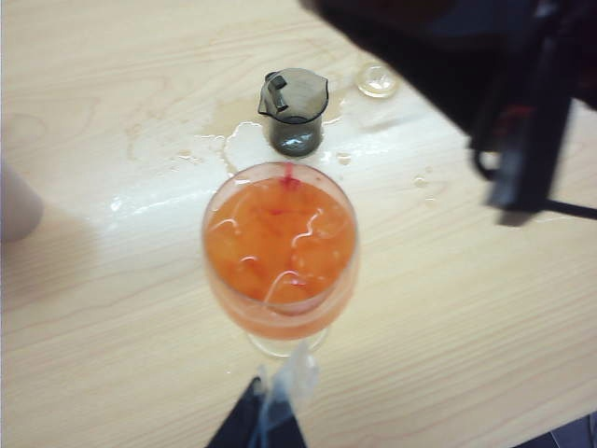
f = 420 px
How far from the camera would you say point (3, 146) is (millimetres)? 412 millimetres
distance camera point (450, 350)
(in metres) 0.349 metres
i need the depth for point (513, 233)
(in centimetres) 39.0 centimetres
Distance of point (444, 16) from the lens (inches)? 5.1 inches
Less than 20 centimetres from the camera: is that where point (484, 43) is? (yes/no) Yes
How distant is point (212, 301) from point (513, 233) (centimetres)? 27.7 centimetres
